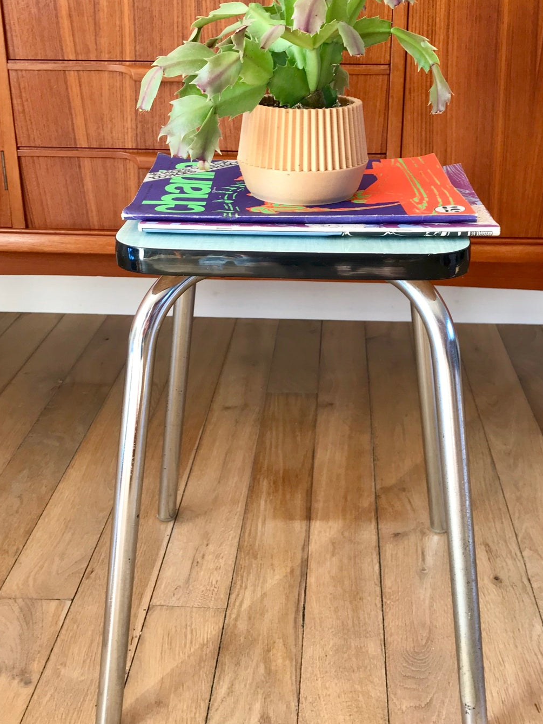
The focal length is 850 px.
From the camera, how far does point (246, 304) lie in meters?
1.80

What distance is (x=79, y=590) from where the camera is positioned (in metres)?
1.03

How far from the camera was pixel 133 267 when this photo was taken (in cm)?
74

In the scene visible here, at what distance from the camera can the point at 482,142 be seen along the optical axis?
119 cm

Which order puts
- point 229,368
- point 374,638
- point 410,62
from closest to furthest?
1. point 374,638
2. point 410,62
3. point 229,368

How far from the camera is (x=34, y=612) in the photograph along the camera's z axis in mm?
992

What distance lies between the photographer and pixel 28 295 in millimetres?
1836

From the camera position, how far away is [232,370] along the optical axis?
1.58 m

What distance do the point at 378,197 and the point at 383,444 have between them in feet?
1.94

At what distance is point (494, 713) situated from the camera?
857mm

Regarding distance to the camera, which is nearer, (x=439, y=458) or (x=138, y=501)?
(x=138, y=501)

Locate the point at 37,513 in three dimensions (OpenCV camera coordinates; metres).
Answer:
(-0.32, 0.20, 1.17)

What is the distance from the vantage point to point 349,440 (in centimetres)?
134

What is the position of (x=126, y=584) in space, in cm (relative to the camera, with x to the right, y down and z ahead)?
(-13, 20, 79)

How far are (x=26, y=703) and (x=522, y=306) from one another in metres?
1.26

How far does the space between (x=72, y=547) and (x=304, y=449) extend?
39 cm

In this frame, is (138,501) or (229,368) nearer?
(138,501)

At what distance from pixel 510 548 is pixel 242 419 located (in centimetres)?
50

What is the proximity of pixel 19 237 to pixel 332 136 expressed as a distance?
26.9 inches

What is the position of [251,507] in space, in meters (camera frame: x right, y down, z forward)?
(-0.03, 0.20, 1.18)

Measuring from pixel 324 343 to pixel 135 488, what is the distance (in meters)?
0.97

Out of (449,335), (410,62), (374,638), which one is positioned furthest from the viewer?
(410,62)

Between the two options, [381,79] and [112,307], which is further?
[112,307]
